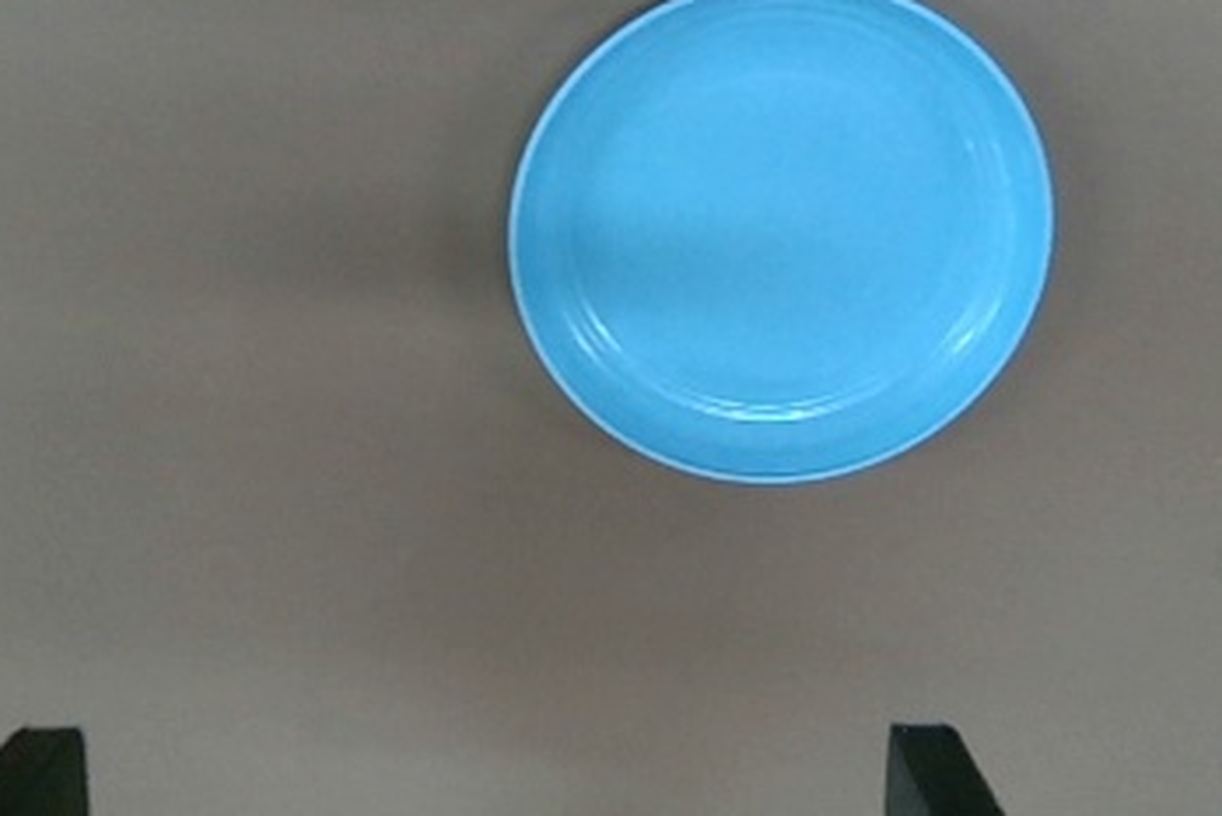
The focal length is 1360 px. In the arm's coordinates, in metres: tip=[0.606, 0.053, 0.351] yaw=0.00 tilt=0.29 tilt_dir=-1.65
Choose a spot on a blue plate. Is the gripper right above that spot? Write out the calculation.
Blue plate: at (782, 194)
Spot straight below the gripper: (569, 51)
Gap right in the picture ≈ 0.079 m
Gap up in the picture ≈ -0.055 m
Picture right, in the arm's axes = (cos(yaw), sin(yaw)) = (cos(0.00), sin(0.00)) = (1.000, 0.000)
Picture up, in the arm's axes = (-sin(yaw), cos(yaw)) = (0.000, 1.000)
Move = gap right × picture right + gap up × picture up = 0.079 × (1.000, 0.000) + (-0.055) × (0.000, 1.000) = (0.079, -0.055) m
Goal = tip + move = (0.606, 0.053) + (0.079, -0.055) = (0.685, -0.002) m
Distance to move = √(0.079² + (-0.055)²) = 0.096 m
Lined up (within 0.02 m)? 0.096 ≥ 0.02, so no
